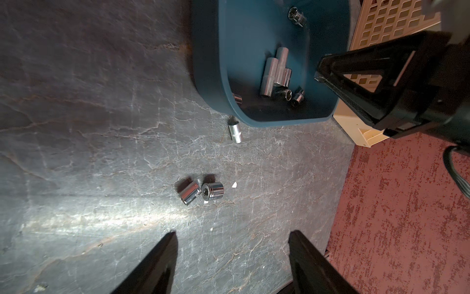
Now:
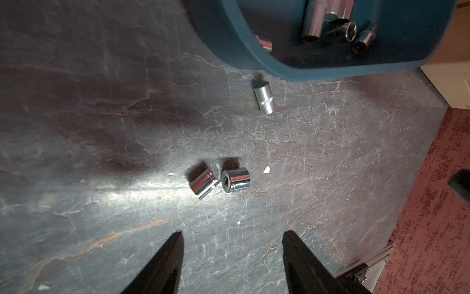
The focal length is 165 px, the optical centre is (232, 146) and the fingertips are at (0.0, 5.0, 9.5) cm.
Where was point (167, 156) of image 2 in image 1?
[163, 171]
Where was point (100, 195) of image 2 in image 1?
[109, 200]
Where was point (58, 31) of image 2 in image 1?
[106, 80]
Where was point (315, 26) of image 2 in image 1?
[268, 89]
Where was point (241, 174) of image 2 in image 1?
[218, 186]
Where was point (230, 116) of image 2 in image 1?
[211, 143]
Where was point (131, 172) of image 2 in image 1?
[135, 182]
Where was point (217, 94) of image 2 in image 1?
[203, 127]
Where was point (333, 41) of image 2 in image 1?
[278, 98]
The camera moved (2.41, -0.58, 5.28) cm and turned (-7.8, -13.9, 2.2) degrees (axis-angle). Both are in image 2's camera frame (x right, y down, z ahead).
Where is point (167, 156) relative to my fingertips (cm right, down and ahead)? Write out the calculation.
Match in image 1: (163, 171)
Lens distortion: small
With the camera's turn undone = (163, 171) rotated by (7.8, 13.9, -2.2) degrees = (208, 149)
Shift in x = 208 - 167 = 41 px
Pixels from centre = 208 - 232 = -24 px
Depth = (focal length × move right - pixels from centre × move ahead) / shift = (165 × 2.41 - (-24) × 5.28) / 41 = (397.65 - (-126.72)) / 41 = 524.37 / 41 = 12.8 cm
Right of the camera = (x - centre x) × depth / focal length = (167 - 232) × 12.8 / 165 = -5.0 cm
Down from the camera = (y - centre y) × depth / focal length = (156 - 146) × 12.8 / 165 = 0.8 cm
From the fingertips = (right, down, depth) - fingertips = (-5.0, 0.8, 12.8) - (0.0, 5.0, 9.5) = (-5.0, -4.2, 3.3) cm
Is that point where the fingertips would close? no
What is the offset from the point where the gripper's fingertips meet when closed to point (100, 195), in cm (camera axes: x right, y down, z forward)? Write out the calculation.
Match in image 1: (109, 200)
Lens distortion: small
With the camera's turn undone = (109, 200) rotated by (7.8, 13.9, -2.2) degrees = (167, 174)
Shift in x = 167 - 100 = 67 px
Pixels from centre = 167 - 232 = -65 px
Depth = (focal length × move right - pixels from centre × move ahead) / shift = (165 × 2.41 - (-65) × 5.28) / 67 = (397.65 - (-343.2)) / 67 = 740.85 / 67 = 11.1 cm
Right of the camera ≈ -8.9 cm
Down from the camera ≈ 3.1 cm
From the fingertips = (right, down, depth) - fingertips = (-8.9, 3.1, 11.1) - (0.0, 5.0, 9.5) = (-8.9, -1.9, 1.6) cm
Is that point where the fingertips would close? no
